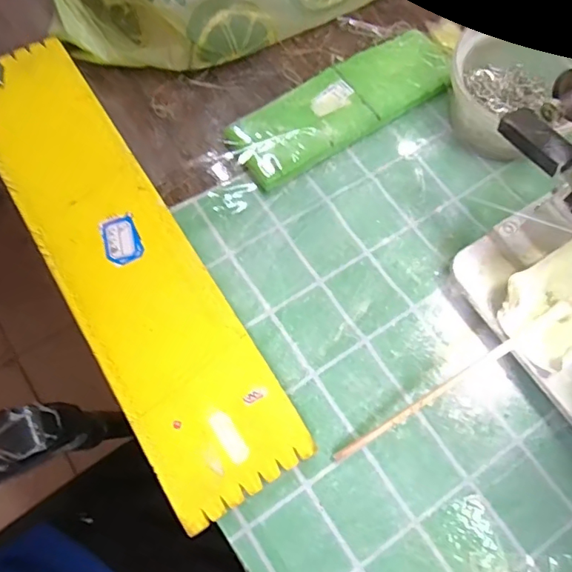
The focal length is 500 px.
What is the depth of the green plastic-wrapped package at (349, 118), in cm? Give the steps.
Endpoints: (240, 163), (442, 47)
True span ≈ 17.1 cm
Apparent span = √((442 - 240)² + (163 - 47)²) = 233 px
Depth = focal length · true span / apparent span = 500 · 17.1 / 233 = 36.7 cm
